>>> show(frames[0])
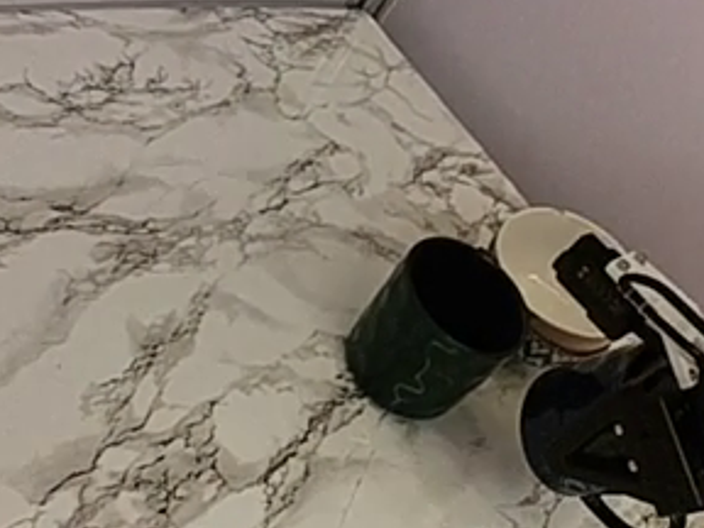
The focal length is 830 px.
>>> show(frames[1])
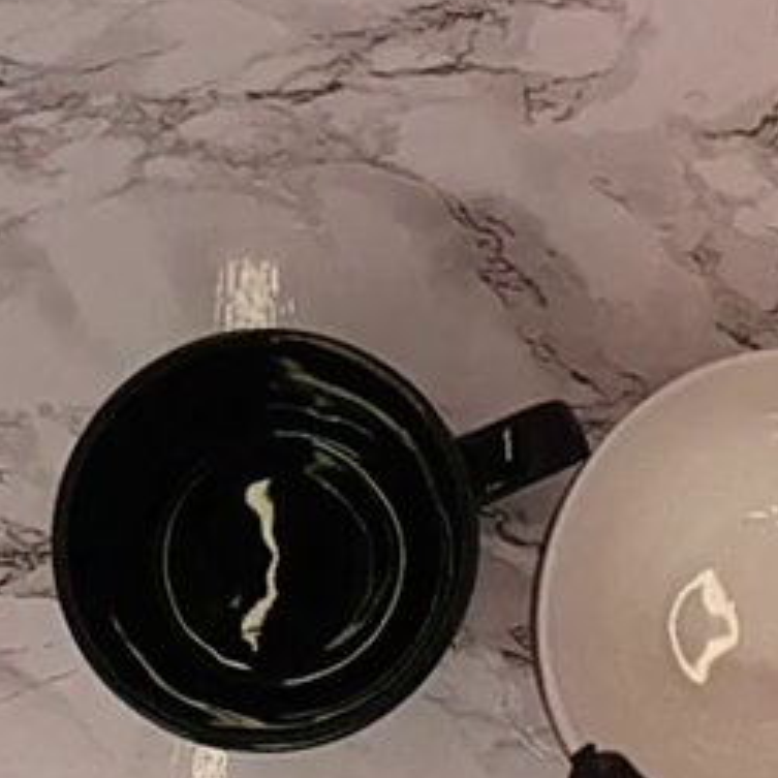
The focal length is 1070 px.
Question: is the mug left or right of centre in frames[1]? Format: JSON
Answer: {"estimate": "left"}

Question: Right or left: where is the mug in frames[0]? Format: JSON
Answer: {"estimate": "right"}

